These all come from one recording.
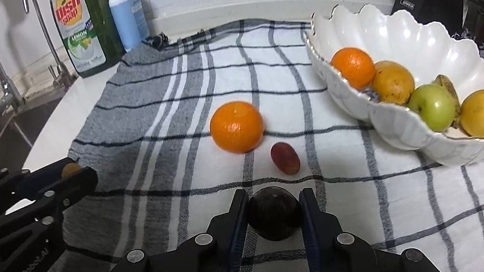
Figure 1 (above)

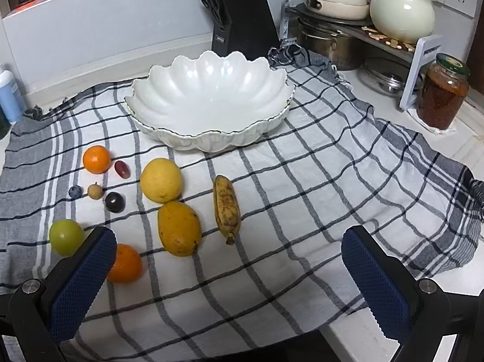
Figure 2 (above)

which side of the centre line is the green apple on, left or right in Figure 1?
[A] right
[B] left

[A] right

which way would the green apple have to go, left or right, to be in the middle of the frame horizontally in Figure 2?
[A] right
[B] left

[A] right

